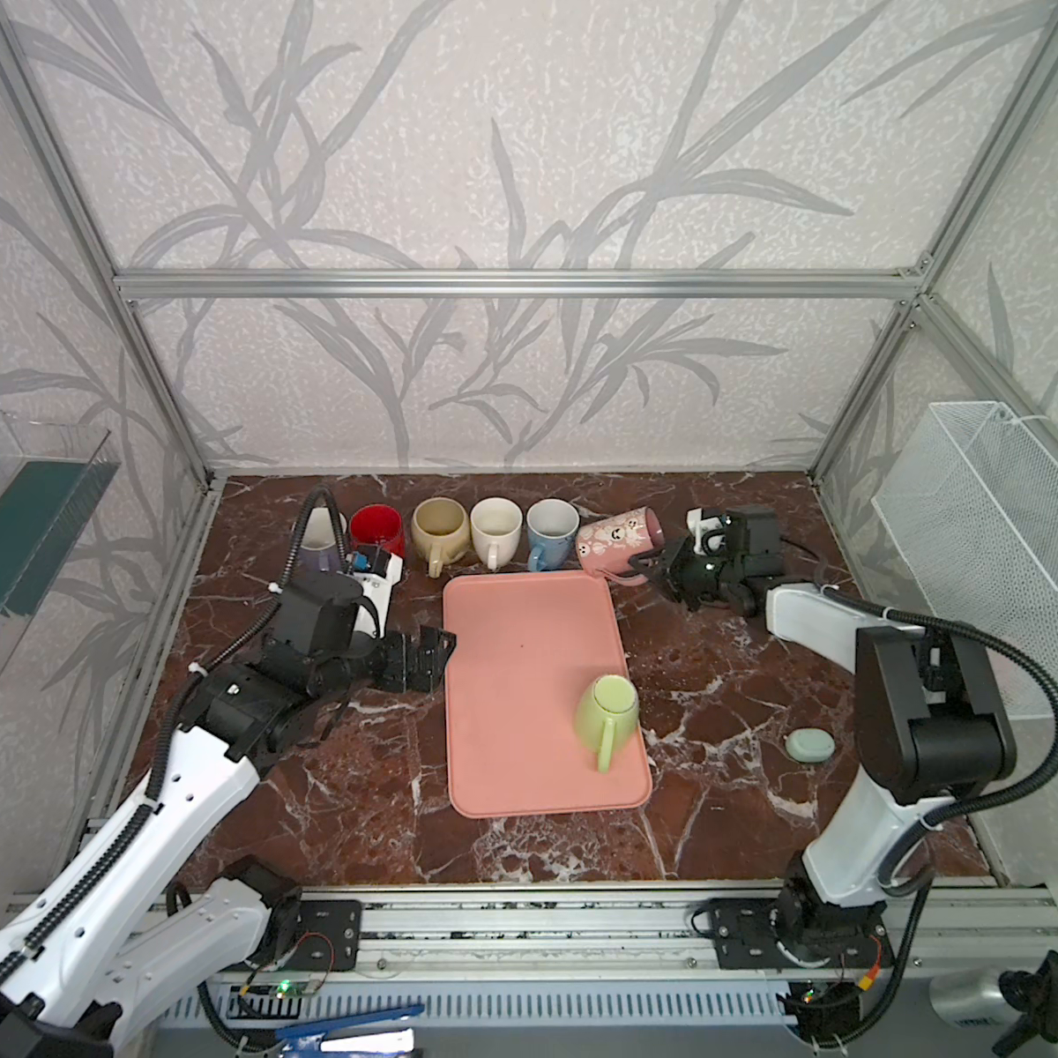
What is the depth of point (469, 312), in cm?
103.3
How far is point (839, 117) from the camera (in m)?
0.825
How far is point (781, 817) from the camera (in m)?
0.841
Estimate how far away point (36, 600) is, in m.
0.659
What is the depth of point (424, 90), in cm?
79.4
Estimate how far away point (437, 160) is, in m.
0.856
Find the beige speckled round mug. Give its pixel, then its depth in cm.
(436, 525), 110.6 cm
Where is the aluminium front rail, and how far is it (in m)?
(560, 954), 0.744 m
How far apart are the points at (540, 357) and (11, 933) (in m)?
0.965
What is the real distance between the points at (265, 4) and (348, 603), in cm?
69.0
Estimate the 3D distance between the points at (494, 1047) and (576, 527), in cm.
66.4
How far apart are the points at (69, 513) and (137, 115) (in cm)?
50.8
